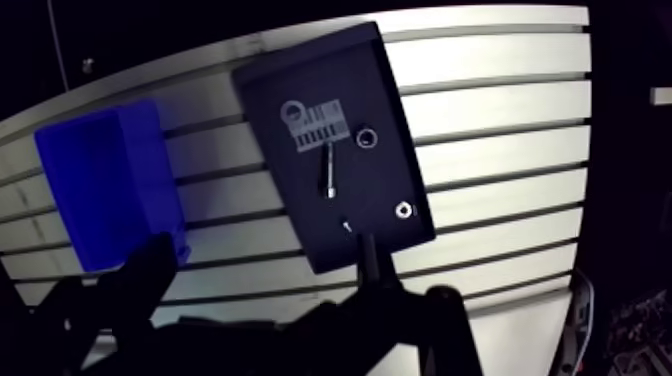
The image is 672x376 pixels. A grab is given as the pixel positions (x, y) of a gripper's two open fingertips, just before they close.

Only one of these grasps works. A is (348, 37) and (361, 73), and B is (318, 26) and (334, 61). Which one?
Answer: B

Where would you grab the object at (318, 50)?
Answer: [[248, 169], [296, 148]]

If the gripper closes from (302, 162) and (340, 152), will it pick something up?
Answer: No

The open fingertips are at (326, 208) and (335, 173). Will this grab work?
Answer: No

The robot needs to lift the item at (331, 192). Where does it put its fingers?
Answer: [[302, 168], [357, 173]]

